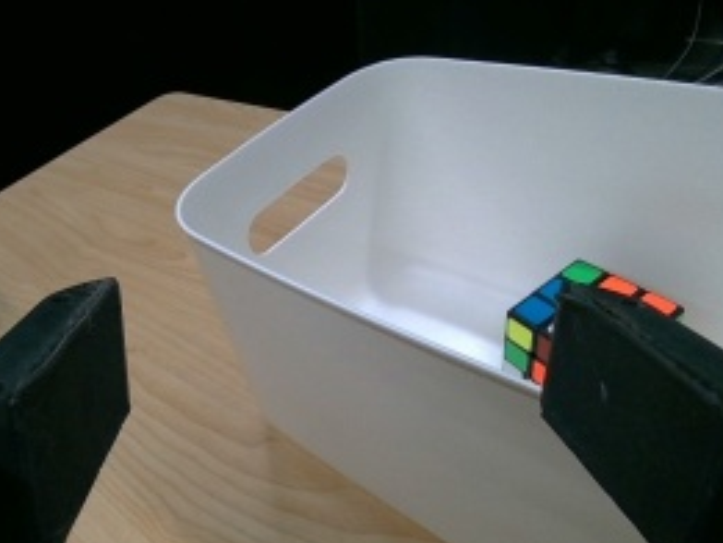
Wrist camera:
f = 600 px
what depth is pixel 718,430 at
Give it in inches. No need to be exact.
3 inches or so.

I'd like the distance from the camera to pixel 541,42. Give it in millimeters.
Estimated at 1993 millimeters.

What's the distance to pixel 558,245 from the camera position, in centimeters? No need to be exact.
I'd estimate 36 centimeters.

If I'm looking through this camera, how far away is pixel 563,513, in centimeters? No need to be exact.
Looks like 19 centimeters.

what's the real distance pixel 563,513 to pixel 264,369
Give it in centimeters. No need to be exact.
I get 14 centimeters.

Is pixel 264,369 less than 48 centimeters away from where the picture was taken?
Yes.

